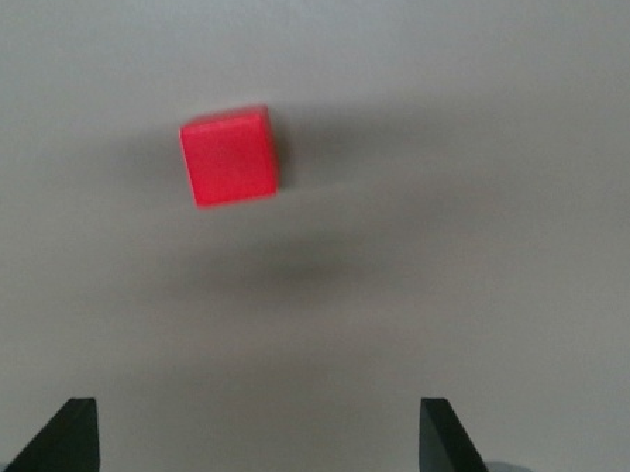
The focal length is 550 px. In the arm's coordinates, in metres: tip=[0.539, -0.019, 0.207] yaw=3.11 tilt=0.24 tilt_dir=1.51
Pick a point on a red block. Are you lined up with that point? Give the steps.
Red block: pixel (229, 145)
Where the gripper would land: (280, 197)
Offset right in the image ≈ -0.026 m
Offset up in the image ≈ 0.045 m
Image right, in the arm's axes = (cos(yaw), sin(yaw)) = (cos(3.11), sin(3.11)) = (-1.000, 0.032)
Image up, in the arm's axes = (-sin(yaw), cos(yaw)) = (-0.032, -1.000)
Move = offset right * image right + offset up * image up = -0.026 * (-1.000, 0.032) + 0.045 * (-0.032, -1.000) = (0.025, -0.046) m
New position = tip + move = (0.539, -0.019) + (0.025, -0.046) = (0.564, -0.065) m
Distance to move = sqrt(0.025^2 + (-0.046)^2) = 0.052 m
Lined up (within 0.02 m)? 0.052 >= 0.02, so no
